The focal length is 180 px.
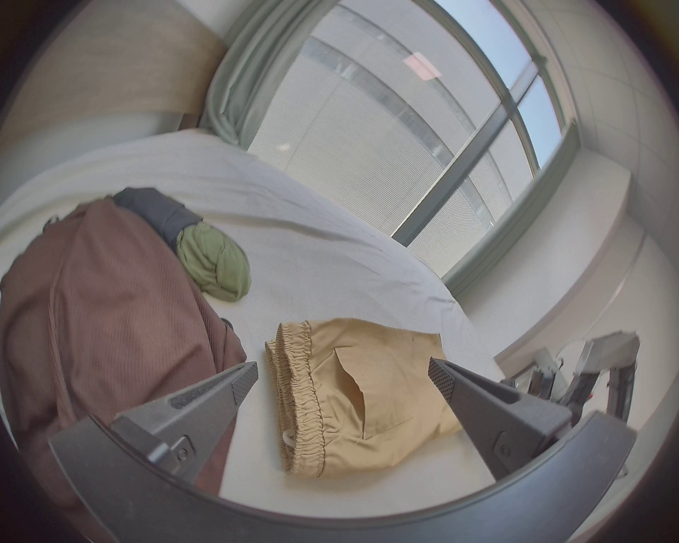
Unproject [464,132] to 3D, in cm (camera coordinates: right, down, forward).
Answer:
(95.9, -107.5, 101.6)

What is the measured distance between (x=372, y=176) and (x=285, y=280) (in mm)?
1135

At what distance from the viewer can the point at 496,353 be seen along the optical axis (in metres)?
1.38

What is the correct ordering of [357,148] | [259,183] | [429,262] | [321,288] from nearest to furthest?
[321,288] → [259,183] → [357,148] → [429,262]

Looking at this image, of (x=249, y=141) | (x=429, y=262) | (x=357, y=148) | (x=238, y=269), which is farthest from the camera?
(x=429, y=262)

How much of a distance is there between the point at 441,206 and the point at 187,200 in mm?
1532

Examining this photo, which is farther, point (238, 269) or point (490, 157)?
point (490, 157)

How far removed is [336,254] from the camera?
0.53 metres

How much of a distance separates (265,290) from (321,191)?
3.508ft

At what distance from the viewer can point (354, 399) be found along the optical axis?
175mm

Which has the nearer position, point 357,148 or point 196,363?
point 196,363

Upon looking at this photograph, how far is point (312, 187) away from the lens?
1149 mm

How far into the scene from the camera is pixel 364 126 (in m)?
0.95

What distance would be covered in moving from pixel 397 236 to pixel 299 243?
1.22m

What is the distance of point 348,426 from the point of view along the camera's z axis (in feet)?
0.49

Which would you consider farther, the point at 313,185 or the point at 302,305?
the point at 313,185

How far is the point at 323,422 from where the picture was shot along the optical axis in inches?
5.50

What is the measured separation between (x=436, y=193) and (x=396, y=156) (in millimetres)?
441

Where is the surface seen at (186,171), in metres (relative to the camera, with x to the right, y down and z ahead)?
(-0.399, -0.261, 0.353)

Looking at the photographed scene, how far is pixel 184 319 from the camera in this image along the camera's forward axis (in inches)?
5.70

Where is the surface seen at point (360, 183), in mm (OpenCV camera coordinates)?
(148, -613, 1194)

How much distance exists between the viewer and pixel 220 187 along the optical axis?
1.323 feet

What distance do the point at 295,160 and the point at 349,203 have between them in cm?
46.9
